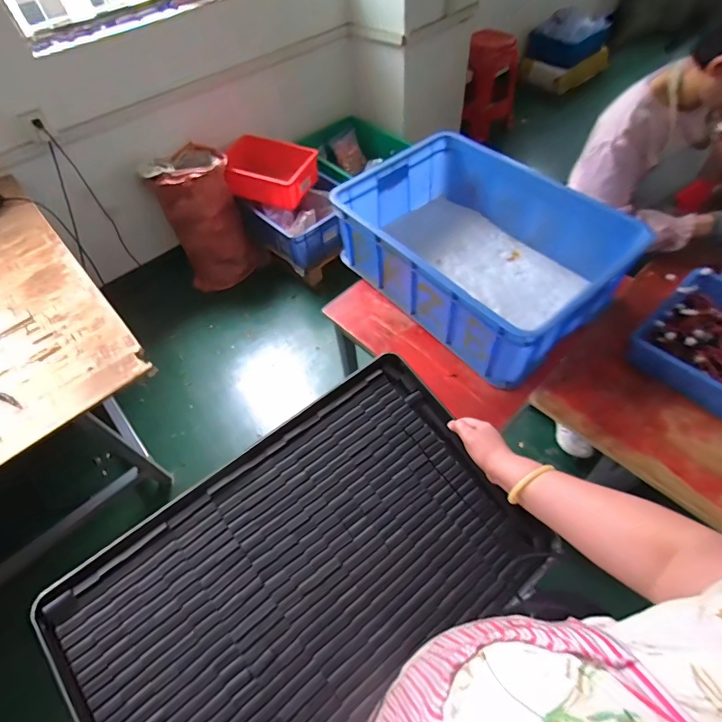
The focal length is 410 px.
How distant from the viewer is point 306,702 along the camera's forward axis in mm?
488

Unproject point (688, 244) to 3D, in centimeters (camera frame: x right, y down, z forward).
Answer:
(84.0, -30.0, 104.2)

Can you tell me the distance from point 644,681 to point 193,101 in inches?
85.30

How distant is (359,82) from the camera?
85.66 inches

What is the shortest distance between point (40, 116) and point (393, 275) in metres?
1.434

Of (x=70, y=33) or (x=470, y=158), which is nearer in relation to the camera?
(x=470, y=158)

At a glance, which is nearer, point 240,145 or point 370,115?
point 240,145

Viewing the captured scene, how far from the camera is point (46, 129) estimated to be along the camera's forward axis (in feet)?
4.725

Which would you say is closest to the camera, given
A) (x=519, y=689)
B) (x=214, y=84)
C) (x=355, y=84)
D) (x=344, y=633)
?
(x=519, y=689)

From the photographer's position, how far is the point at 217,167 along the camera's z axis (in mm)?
1674

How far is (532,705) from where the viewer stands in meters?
0.219

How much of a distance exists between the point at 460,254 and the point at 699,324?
1.790ft

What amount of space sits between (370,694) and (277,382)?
1.407 m

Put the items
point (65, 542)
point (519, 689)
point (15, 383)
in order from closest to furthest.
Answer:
point (519, 689) → point (15, 383) → point (65, 542)

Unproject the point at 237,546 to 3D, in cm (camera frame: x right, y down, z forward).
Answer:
(-16.7, 25.1, 54.9)

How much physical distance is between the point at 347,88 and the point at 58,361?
2082mm

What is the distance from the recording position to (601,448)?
2.598 ft

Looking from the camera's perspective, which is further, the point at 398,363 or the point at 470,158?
the point at 470,158

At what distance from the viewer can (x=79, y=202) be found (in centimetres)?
160.2

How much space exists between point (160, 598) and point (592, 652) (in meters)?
0.502

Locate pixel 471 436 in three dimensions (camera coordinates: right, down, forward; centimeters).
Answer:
(15.9, 10.9, 58.5)

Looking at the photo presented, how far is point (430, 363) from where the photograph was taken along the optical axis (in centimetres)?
92.4

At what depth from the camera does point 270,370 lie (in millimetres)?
1813
